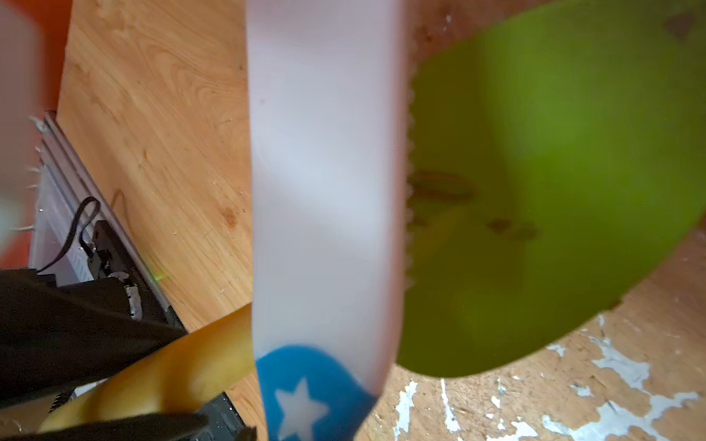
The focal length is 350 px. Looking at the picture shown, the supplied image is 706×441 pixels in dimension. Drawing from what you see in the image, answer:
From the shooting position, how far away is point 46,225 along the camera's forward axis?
1.540ft

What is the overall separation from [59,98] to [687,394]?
60.8 centimetres

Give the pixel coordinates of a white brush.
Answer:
[324, 155]

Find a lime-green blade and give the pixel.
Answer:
(592, 155)

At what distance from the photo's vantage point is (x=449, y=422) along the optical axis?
182mm

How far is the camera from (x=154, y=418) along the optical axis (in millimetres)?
89

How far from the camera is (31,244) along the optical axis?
0.515m

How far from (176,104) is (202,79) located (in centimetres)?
3.9

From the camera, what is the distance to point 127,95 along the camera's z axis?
1.068ft

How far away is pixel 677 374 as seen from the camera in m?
0.143

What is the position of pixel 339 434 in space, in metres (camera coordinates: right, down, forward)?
(-0.003, 0.041, 0.070)

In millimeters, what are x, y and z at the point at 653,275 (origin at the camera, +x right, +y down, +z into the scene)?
(105, 19, 146)

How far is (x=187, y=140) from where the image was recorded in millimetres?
280

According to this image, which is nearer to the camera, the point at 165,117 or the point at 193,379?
the point at 193,379

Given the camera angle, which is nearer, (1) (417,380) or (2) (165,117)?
(1) (417,380)

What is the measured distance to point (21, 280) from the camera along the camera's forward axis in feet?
0.264

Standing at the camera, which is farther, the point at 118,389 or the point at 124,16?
the point at 124,16

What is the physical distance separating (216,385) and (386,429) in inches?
5.13

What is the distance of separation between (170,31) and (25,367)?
276mm
